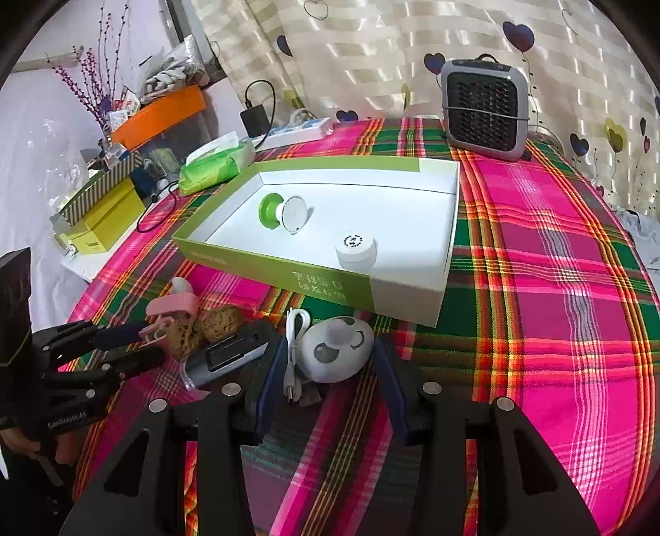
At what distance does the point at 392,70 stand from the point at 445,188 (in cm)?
33.1

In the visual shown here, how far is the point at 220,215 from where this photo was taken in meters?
0.263

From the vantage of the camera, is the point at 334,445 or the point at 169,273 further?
the point at 169,273

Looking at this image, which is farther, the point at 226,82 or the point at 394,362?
the point at 226,82

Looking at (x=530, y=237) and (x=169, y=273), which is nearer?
(x=530, y=237)

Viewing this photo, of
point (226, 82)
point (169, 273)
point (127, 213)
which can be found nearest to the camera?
point (169, 273)

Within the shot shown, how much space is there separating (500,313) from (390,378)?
0.092m

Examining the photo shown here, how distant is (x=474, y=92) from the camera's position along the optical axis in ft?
0.679

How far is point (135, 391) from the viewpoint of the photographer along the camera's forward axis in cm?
14.4

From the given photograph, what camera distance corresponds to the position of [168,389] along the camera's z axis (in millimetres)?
143

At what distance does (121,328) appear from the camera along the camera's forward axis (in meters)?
0.154

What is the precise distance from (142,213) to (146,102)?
260 millimetres

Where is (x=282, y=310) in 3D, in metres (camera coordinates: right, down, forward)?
(-0.031, 0.023, 0.169)

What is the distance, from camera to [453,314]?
13.6cm

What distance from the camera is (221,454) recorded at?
0.048 meters

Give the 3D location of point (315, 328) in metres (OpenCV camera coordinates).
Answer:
(-0.007, 0.027, 0.132)

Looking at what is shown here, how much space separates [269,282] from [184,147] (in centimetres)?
55.1

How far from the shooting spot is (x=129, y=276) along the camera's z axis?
266 mm

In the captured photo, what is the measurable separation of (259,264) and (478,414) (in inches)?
5.86

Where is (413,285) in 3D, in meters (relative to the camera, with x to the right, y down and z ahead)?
(0.040, 0.004, 0.115)

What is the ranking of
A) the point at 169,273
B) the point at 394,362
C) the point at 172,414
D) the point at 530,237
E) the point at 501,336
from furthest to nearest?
the point at 169,273, the point at 530,237, the point at 501,336, the point at 394,362, the point at 172,414

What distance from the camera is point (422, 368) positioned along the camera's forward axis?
0.394ft

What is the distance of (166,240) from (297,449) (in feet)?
1.028
